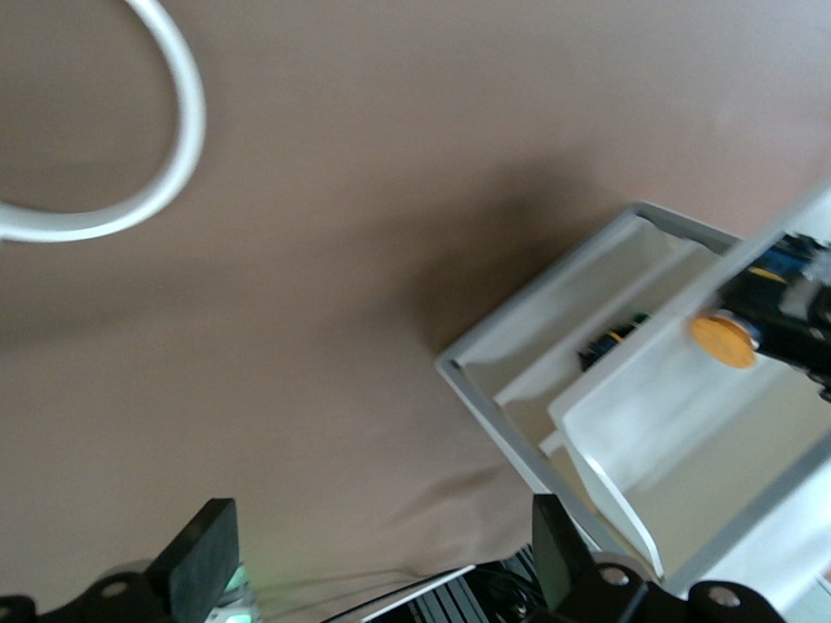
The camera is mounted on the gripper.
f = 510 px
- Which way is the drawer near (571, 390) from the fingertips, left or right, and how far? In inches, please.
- About 4.1 in right.
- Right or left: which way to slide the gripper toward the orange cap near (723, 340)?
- Right, no doubt.
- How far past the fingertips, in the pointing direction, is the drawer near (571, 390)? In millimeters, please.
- I'd say 150 mm.
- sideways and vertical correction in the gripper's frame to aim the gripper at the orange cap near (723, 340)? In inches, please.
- Move 7.4 in right and 1.5 in up.
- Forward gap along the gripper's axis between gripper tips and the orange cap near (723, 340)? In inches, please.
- That'd be 5.1 in.
